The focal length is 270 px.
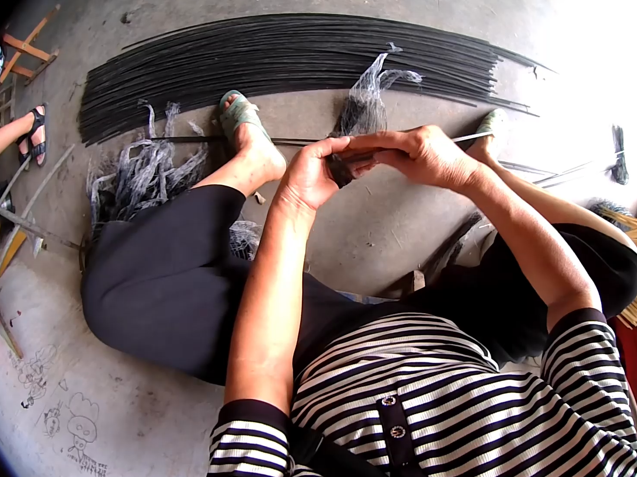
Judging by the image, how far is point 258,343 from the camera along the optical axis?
27.8cm

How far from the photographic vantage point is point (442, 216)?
60.6 cm

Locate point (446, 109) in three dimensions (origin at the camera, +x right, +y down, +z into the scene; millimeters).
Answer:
(284, -298, 506)

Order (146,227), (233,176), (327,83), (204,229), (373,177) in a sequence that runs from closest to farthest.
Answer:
(146,227), (204,229), (233,176), (327,83), (373,177)

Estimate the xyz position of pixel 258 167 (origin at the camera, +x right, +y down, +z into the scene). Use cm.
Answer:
(-11.4, -13.2, 47.8)

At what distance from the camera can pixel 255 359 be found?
0.269m

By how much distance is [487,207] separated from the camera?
0.261m

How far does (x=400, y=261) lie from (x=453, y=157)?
41.4cm

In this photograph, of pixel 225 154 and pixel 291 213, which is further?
pixel 225 154

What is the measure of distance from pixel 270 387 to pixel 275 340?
0.187 ft

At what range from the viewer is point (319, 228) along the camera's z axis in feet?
2.098

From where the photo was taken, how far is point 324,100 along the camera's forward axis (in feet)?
1.693

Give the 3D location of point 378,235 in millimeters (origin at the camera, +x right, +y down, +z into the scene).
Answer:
(144, -9, 630)

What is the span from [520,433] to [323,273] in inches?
23.00

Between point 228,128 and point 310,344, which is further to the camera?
point 228,128

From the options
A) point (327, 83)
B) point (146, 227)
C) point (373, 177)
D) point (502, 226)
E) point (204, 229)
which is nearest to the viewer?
point (502, 226)

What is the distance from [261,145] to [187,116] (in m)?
0.243

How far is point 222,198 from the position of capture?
0.412m

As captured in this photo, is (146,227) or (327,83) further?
(327,83)

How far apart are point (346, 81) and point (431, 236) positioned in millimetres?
425

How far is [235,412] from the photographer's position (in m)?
0.208

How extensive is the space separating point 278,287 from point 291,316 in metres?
0.040

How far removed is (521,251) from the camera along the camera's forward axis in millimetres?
248
